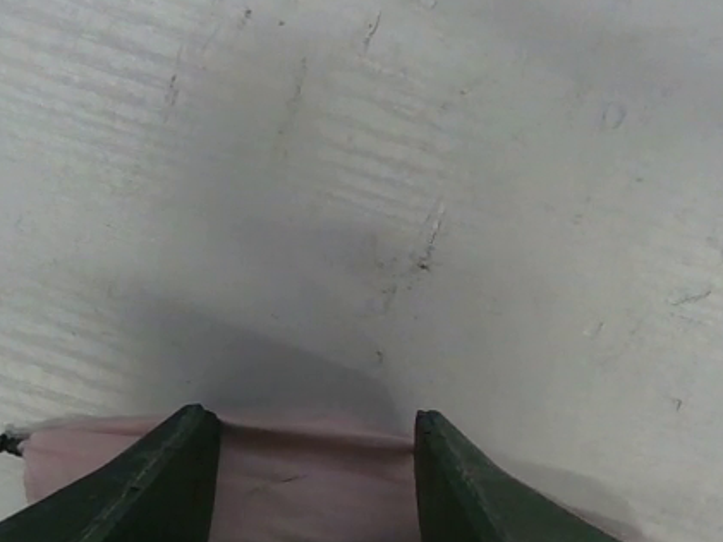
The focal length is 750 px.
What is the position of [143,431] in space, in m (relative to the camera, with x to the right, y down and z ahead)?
(-0.044, 0.032, 0.146)

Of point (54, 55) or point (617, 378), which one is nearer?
point (54, 55)

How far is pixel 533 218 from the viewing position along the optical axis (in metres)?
0.153

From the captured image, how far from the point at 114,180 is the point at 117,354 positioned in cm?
3.4

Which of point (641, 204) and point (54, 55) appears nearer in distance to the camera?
point (54, 55)

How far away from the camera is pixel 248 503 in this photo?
0.489ft

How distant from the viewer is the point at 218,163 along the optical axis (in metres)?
0.141

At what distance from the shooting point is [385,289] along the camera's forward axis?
150 mm

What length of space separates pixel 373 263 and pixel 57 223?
61 millimetres

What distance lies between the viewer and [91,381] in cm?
14.5

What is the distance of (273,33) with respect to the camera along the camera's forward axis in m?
0.139

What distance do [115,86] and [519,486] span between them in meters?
0.098

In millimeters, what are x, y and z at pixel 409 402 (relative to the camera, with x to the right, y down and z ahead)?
(10, 28, 155)

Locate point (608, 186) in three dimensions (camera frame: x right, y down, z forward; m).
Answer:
(0.050, -0.017, 0.154)

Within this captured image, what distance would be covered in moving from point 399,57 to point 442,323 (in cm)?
5.3

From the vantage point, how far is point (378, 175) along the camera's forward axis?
0.481 feet

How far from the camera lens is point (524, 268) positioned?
154 mm

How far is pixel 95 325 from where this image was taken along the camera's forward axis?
0.469 feet

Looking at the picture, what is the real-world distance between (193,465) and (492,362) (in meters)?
0.067

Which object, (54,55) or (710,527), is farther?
(710,527)

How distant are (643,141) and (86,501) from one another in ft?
0.405
